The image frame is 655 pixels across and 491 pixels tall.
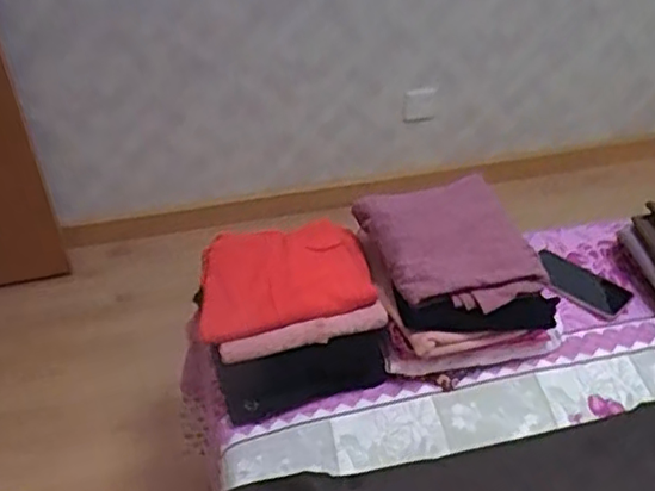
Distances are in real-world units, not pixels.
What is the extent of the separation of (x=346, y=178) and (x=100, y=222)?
710 millimetres

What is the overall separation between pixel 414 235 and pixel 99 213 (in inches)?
49.34

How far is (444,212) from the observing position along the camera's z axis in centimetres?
107.1

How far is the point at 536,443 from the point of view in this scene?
3.191 ft

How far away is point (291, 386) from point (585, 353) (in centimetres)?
43.0

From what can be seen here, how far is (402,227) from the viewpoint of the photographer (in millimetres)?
1041

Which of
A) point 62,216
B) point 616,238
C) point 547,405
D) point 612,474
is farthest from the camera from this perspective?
point 62,216

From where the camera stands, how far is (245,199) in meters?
2.14

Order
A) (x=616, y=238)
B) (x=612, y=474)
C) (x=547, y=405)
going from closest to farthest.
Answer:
(x=612, y=474)
(x=547, y=405)
(x=616, y=238)

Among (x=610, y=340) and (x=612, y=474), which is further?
(x=610, y=340)

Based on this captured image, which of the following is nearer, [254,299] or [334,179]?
[254,299]

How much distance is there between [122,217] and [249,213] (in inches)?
14.53

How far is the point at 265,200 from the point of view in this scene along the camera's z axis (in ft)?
7.12

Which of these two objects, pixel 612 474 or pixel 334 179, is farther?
pixel 334 179

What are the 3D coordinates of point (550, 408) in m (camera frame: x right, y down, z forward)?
(0.299, 0.219, 1.013)

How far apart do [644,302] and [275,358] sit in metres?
0.59

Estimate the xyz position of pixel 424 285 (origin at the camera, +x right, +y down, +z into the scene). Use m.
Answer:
(0.127, 0.053, 0.985)

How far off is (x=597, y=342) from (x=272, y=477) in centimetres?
51.4

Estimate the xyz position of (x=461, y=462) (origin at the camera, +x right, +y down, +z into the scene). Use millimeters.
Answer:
(170, 278, 959)

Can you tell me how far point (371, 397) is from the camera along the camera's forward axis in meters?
1.03

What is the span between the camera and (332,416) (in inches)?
40.00

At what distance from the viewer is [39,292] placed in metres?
2.02

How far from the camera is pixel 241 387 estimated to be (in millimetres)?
1004
